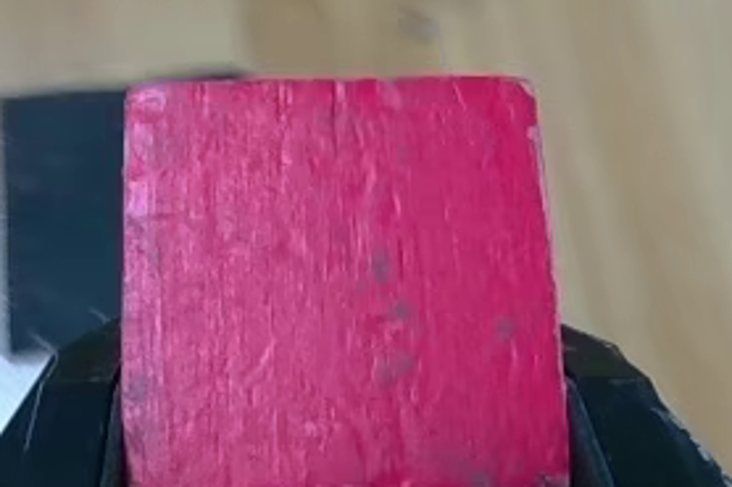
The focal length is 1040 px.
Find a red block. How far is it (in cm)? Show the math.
Pixel: (340, 280)
Edges: (122, 295), (556, 285)
Size in the image = √((556 - 122)² + (295 - 285)²) = 434 px
Real size ≈ 4.1 cm
Depth = focal length · real size / size in the image = 1040 · 4.1 / 434 = 9.8 cm
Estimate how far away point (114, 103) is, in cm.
19.3
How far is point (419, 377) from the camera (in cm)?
9.4
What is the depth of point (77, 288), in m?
0.181
